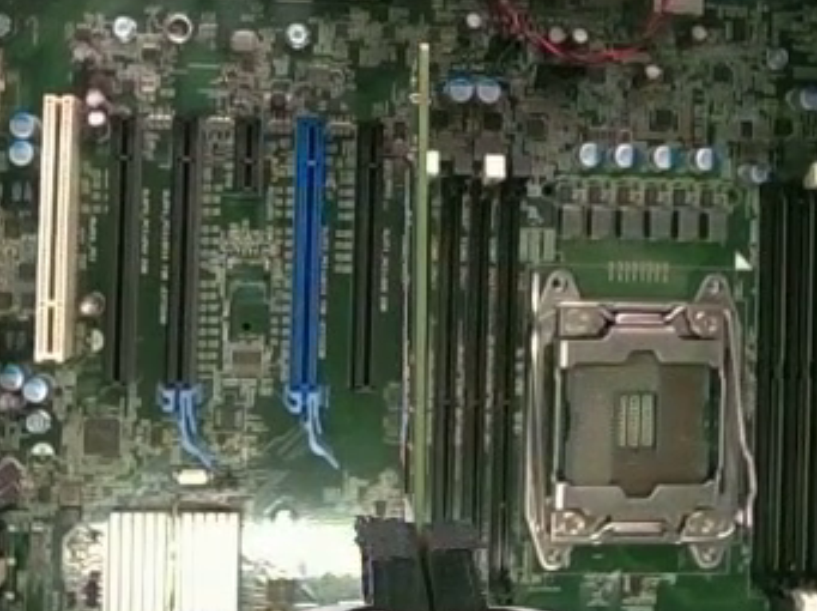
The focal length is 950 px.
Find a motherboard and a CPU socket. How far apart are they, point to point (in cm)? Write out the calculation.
Motherboard: at (317, 264), depth ≈ 32.0 cm
CPU socket: at (638, 420), depth ≈ 32.9 cm
Offset across the image ≈ 12.4 cm
Depth offset = 32.9 − 32.0 = 0.9 cm
Total distance = √(offset across the image² + depth offset²) = √(12.4² + 0.9²) = 12.4 cm
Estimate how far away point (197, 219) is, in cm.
31.7
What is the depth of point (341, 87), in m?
0.33
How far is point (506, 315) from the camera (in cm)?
32.6
